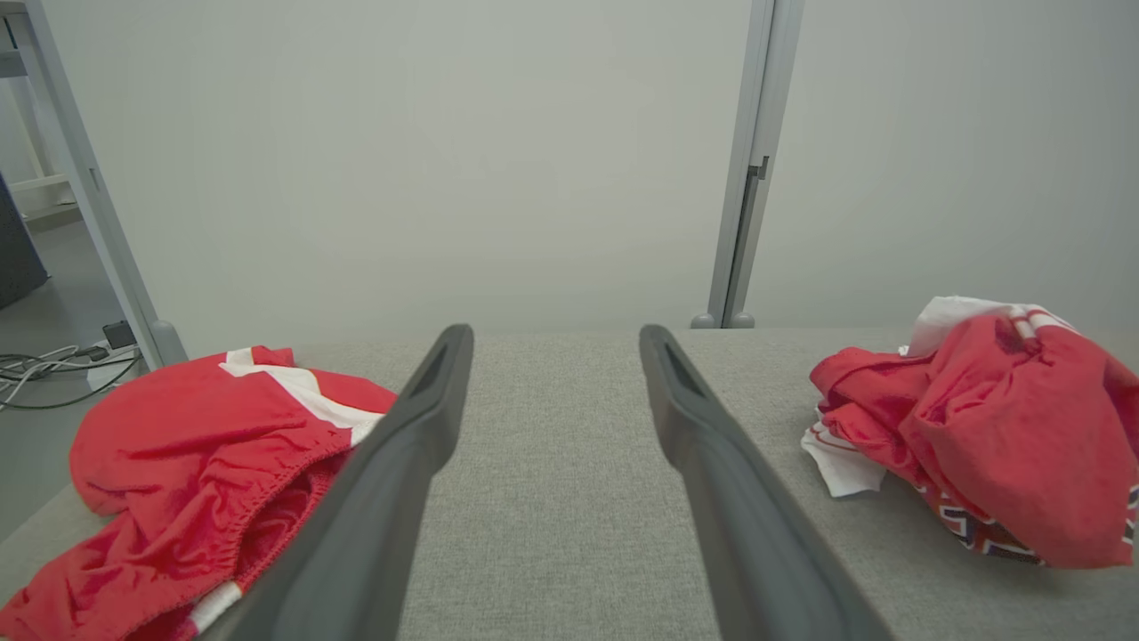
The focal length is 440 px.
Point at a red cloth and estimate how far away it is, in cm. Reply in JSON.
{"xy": [998, 419], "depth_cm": 18.1}
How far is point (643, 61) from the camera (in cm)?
59.3
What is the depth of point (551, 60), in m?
0.591
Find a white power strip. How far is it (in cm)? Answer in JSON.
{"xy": [100, 375], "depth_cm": 100.5}
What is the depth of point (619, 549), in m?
0.228
